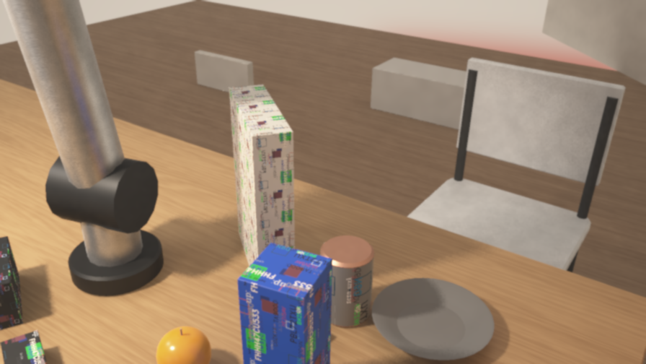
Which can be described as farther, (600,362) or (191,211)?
(191,211)

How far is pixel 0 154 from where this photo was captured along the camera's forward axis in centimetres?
129.2

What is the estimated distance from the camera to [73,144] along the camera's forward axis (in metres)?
0.767

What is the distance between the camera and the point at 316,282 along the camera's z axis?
0.589 meters

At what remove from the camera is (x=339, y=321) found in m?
0.812

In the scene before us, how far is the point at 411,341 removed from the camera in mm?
793

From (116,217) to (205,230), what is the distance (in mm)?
240

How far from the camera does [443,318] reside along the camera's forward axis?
833 millimetres

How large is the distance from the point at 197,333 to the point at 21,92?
1.227m

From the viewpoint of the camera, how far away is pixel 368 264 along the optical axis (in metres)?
0.781

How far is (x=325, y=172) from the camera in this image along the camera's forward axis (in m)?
2.890

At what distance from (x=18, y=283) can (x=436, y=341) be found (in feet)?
2.034

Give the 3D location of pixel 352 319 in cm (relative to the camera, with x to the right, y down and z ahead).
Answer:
(4.2, 19.1, 81.1)

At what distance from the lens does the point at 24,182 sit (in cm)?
118.0

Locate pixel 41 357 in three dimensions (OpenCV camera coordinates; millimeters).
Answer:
(-346, 215, 718)

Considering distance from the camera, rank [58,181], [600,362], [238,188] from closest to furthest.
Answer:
1. [600,362]
2. [58,181]
3. [238,188]

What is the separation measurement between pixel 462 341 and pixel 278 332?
0.309 m

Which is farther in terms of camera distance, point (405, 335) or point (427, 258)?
point (427, 258)

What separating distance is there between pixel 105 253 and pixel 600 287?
757mm

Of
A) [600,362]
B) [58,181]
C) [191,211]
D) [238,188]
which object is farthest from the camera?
[191,211]

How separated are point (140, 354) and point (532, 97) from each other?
127.6 centimetres

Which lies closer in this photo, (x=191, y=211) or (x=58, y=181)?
(x=58, y=181)

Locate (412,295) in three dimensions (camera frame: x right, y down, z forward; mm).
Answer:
(132, 169, 868)
